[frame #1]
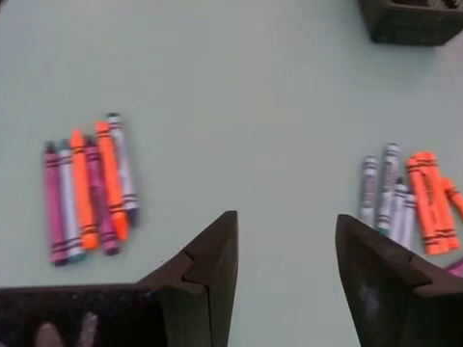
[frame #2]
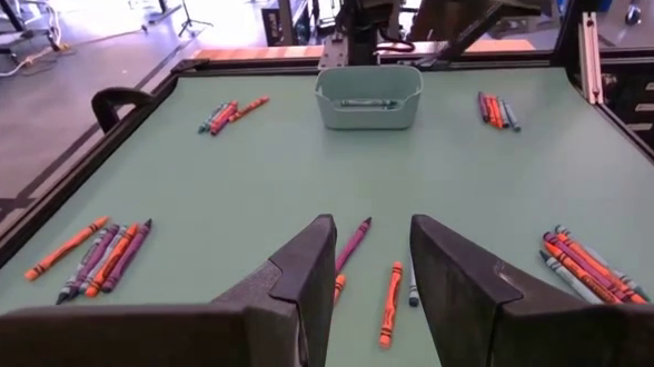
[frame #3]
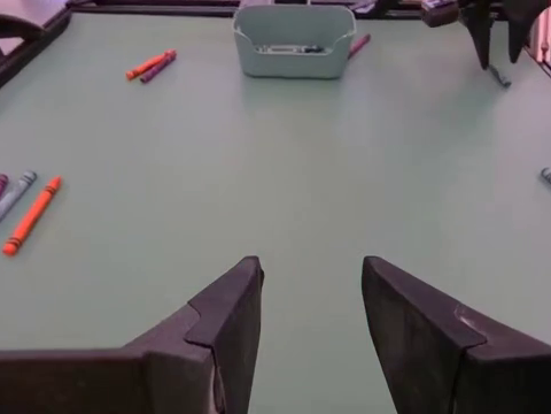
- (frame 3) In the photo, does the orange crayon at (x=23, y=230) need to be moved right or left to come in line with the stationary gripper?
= right
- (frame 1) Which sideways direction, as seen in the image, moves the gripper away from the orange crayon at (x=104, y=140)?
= right
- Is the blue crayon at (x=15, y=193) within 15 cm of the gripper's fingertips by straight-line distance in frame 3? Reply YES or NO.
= NO
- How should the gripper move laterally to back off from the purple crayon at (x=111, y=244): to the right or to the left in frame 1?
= right
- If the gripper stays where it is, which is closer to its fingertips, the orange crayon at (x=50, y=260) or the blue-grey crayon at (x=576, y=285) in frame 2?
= blue-grey crayon
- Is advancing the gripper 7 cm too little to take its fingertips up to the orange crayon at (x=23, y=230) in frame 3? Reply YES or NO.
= YES
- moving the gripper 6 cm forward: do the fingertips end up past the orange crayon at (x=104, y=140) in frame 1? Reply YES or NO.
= NO
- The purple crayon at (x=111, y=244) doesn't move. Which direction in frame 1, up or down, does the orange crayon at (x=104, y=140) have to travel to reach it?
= down
